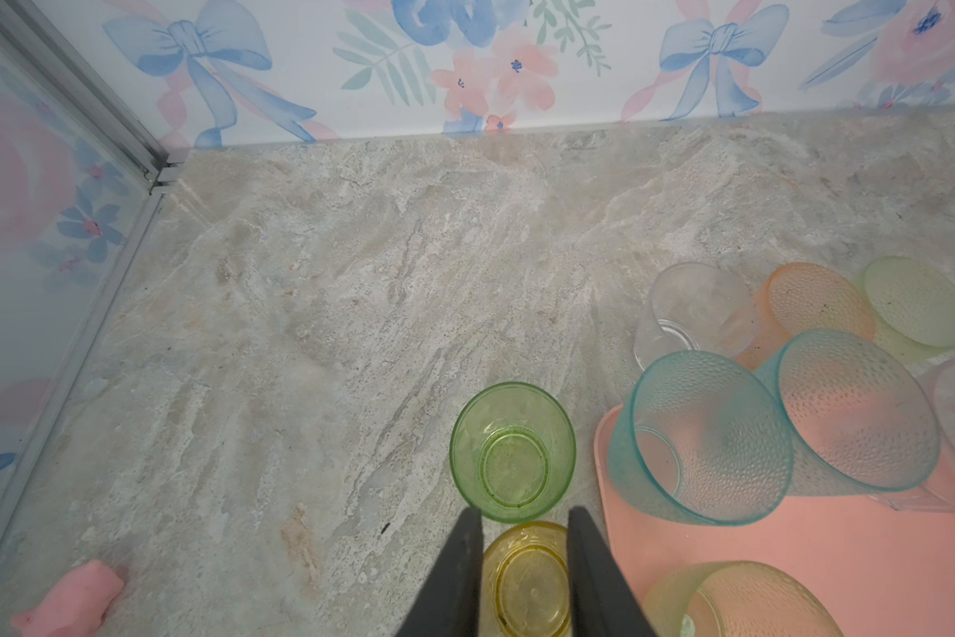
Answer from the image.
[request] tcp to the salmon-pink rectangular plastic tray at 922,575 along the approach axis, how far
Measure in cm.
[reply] 9.0
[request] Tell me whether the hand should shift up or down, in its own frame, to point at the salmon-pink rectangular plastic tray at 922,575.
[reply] down
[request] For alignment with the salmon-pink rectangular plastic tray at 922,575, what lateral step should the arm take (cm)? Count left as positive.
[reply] -27.2
